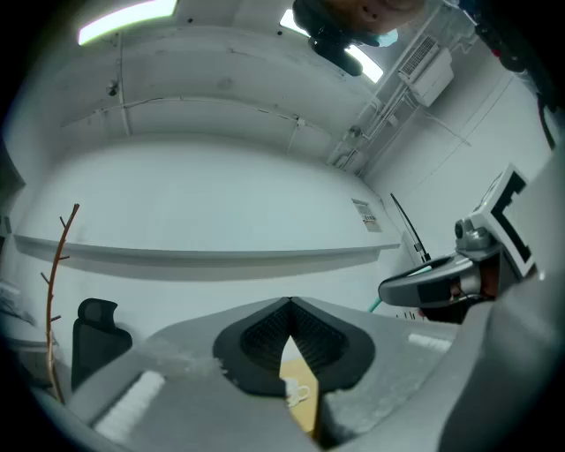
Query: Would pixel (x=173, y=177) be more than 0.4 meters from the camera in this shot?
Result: yes
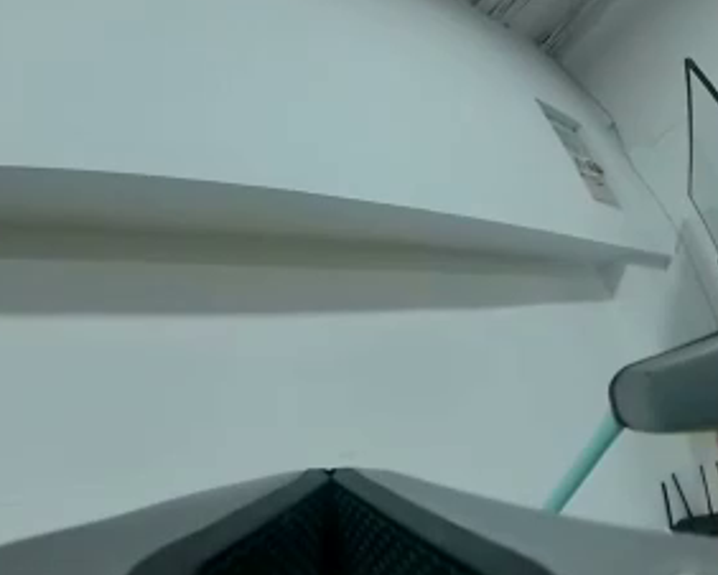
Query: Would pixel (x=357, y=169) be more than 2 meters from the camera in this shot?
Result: no
